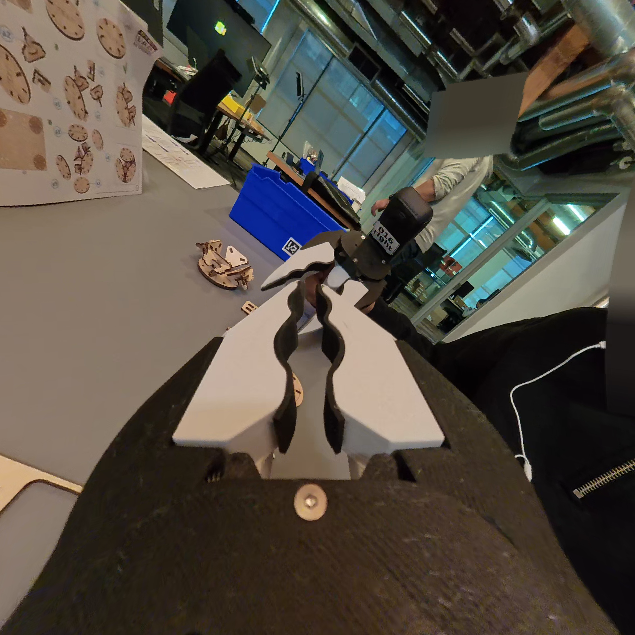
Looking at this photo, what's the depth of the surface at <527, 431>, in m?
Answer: roughly 0.291 meters
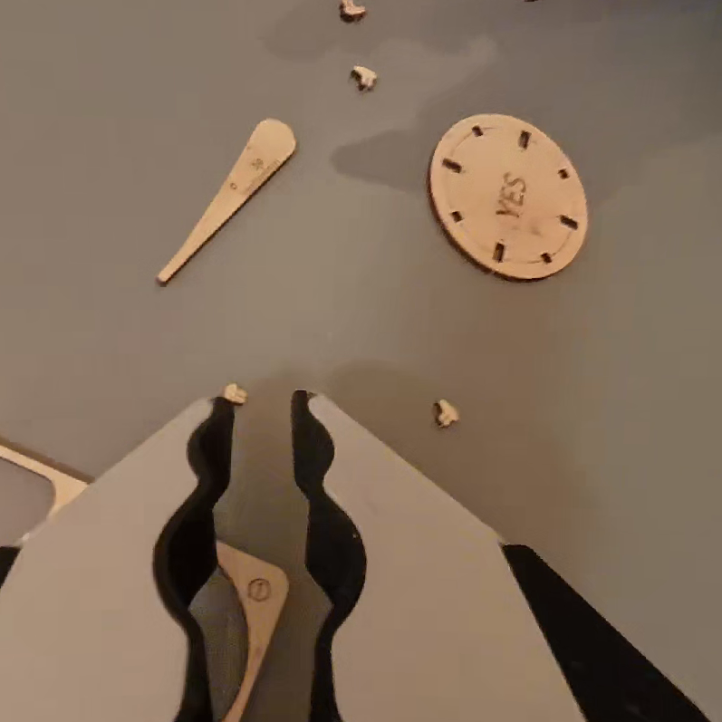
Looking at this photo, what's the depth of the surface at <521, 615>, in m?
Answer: roughly 0.085 meters
